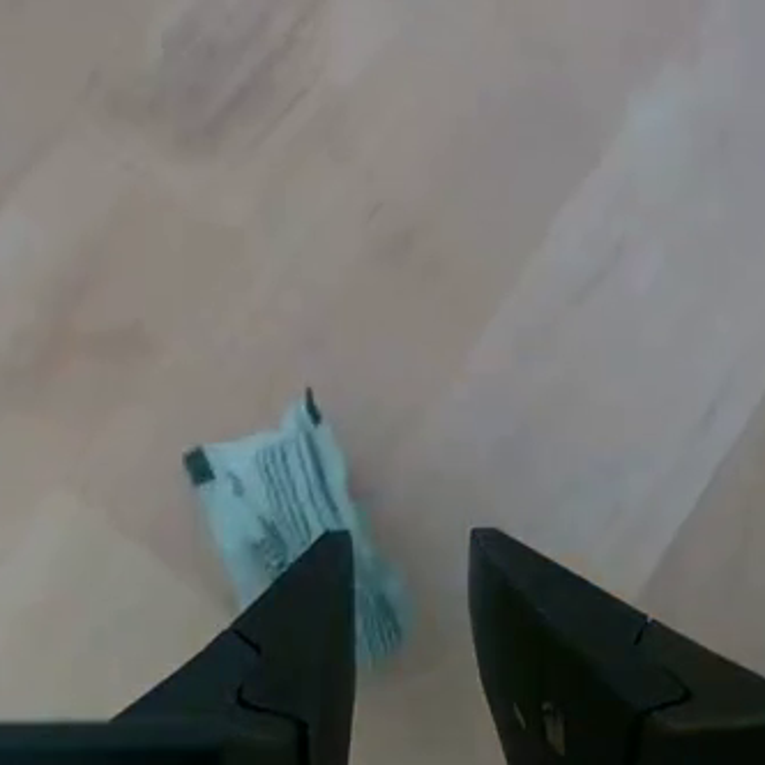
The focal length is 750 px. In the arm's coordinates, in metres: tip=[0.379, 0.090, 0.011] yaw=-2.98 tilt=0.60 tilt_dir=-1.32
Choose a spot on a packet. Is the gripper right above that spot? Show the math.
Packet: pixel (293, 519)
Where the gripper would land: (402, 559)
Gap right in the picture ≈ -0.017 m
Gap up in the picture ≈ 0.006 m
Picture right, in the arm's axes = (cos(yaw), sin(yaw)) = (cos(-2.98), sin(-2.98)) = (-0.987, -0.161)
Picture up, in the arm's axes = (-sin(yaw), cos(yaw)) = (0.161, -0.987)
Move = gap right × picture right + gap up × picture up = -0.017 × (-0.987, -0.161) + 0.006 × (0.161, -0.987) = (0.018, -0.003) m
Goal = tip + move = (0.379, 0.090) + (0.018, -0.003) = (0.397, 0.087) m
Length of the move = √(0.018² + (-0.003)²) = 0.018 m
Lined up (within 0.02 m)? 0.018 < 0.02, so yes
